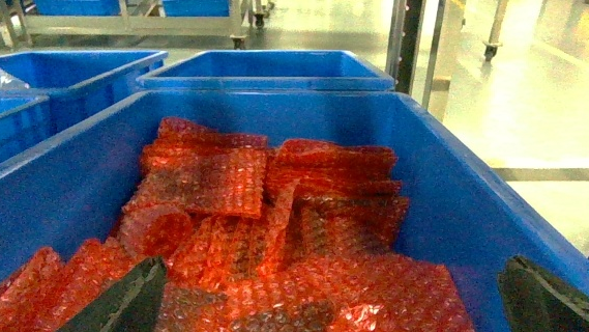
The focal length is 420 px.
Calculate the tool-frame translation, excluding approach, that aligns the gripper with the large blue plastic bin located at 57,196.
7.8 inches to the left, 4.3 inches down
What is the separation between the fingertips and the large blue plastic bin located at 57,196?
roughly 11.8 inches
